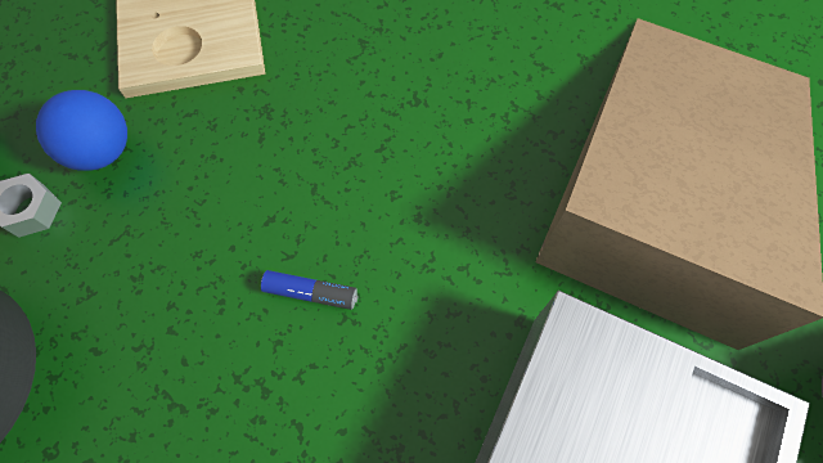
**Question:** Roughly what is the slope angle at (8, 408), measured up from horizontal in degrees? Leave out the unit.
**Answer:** 90

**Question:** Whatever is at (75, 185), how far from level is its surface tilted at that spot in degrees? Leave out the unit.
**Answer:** 0

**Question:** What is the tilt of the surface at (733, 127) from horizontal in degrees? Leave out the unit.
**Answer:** 20

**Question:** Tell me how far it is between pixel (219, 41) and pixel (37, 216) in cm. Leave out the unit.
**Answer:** 13.1

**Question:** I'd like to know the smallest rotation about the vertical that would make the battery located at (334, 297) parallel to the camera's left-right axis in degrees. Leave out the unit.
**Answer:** 12

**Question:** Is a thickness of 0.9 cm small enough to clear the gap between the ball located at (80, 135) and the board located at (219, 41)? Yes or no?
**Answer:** Yes

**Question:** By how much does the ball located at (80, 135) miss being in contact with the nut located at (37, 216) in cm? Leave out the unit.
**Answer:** 1.3

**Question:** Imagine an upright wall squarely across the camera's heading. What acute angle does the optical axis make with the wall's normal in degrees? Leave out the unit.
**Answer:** 67

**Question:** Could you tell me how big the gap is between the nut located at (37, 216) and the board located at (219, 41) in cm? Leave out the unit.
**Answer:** 6.3

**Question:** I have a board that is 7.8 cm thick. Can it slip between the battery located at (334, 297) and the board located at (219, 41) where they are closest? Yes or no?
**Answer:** Yes

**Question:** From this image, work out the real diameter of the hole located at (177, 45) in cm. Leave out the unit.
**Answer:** 2.8

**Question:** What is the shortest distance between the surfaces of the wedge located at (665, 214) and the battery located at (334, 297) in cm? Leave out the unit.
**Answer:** 8.8

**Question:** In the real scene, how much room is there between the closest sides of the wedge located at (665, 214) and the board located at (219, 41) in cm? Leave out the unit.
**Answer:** 17.8

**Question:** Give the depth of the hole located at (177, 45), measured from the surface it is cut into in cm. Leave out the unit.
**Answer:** 0.7

